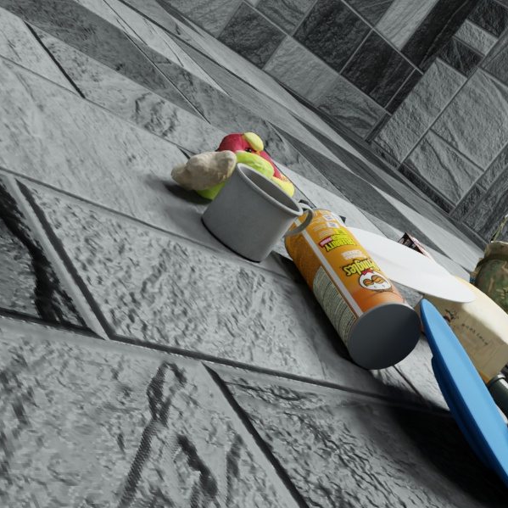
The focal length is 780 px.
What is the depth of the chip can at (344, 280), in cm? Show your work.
Edge pixels: (299, 231), (402, 360)
True size across the line of sight ≈ 17.4 cm
Size in the image = √((402 − 299)² + (360 − 231)²) = 165 px
Depth = focal length × true size ÷ size in the image = 780 × 17.4 ÷ 165 = 82.3 cm
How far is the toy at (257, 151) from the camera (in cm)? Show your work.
Edge pixels: (221, 141), (294, 188)
True size across the line of sight ≈ 12.1 cm
Size in the image = √((294 − 221)² + (188 − 141)²) = 87 px
Depth = focal length × true size ÷ size in the image = 780 × 12.1 ÷ 87 = 108.5 cm
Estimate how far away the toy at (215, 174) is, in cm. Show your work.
Edge pixels: (180, 185), (260, 156)
True size across the line of sight ≈ 9.4 cm
Size in the image = √((260 − 180)² + (185 − 156)²) = 85 px
Depth = focal length × true size ÷ size in the image = 780 × 9.4 ÷ 85 = 86.3 cm
